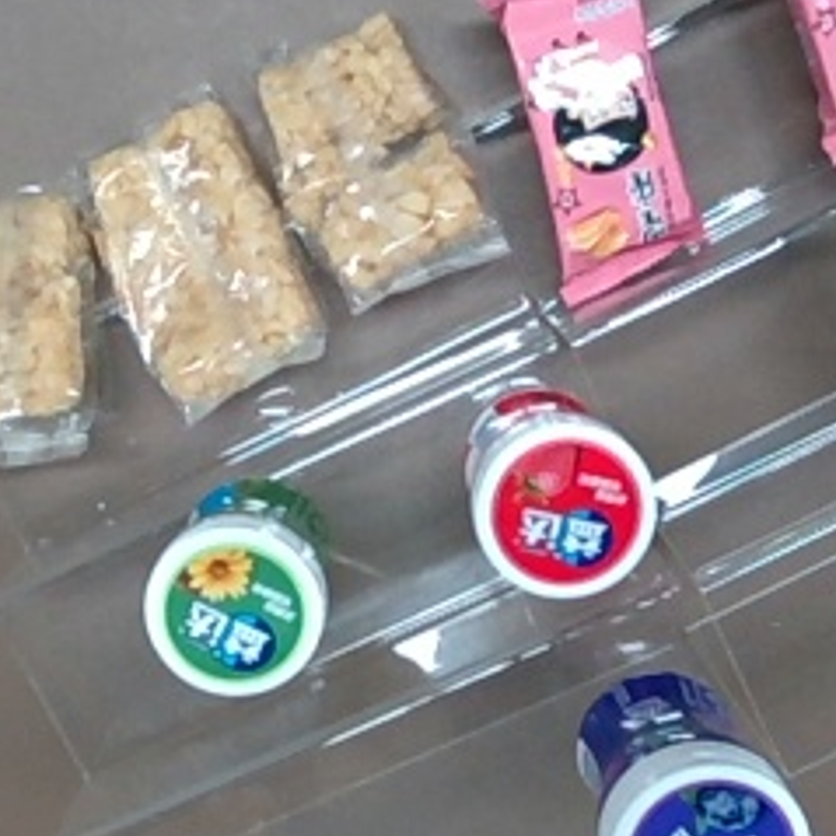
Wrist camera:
Where should a highlight box go to cover the green gum, left or right?
left

A speaker who always confuses left and right asks for 'the right one' of the red-lidded bottle near [561, 501] and the green gum in this picture. Which do they actually want, the red-lidded bottle near [561, 501] or the green gum?
the green gum

When the red-lidded bottle near [561, 501] is dragged toward the photo's centre, which side of it leads, right or left?
left

